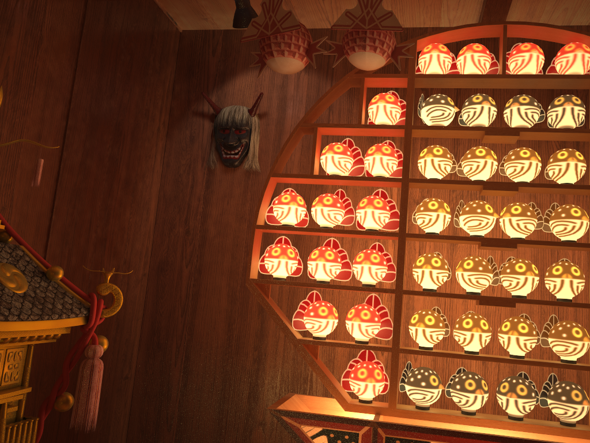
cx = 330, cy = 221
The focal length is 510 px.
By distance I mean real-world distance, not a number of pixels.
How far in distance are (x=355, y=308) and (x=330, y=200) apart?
1.45ft

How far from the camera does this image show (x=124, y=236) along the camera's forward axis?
2.56 metres

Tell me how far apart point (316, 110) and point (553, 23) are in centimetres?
143

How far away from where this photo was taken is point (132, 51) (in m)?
2.54

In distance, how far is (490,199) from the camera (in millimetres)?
2577

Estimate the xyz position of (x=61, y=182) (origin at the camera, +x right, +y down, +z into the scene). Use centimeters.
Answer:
(-110, -16, 207)

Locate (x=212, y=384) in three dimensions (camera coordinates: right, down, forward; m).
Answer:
(-0.62, 0.85, 2.65)

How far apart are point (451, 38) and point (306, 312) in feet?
4.26

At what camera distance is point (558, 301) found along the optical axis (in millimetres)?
1863

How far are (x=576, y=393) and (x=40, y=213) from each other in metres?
2.11

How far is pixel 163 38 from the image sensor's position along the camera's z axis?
283 cm

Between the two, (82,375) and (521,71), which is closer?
(82,375)

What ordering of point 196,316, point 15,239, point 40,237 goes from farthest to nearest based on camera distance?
1. point 196,316
2. point 40,237
3. point 15,239

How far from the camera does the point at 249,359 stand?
2640 mm

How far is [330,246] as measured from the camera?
216 cm

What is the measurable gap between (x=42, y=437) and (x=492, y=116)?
87.6 inches

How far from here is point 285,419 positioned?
1826mm

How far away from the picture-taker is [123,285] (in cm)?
257

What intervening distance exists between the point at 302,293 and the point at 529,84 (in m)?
1.45

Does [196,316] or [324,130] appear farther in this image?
[196,316]

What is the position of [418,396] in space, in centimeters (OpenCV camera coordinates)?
(32, 65, 189)

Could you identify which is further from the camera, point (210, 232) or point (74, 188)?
point (210, 232)

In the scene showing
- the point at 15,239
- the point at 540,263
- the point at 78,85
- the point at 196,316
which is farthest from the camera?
the point at 196,316
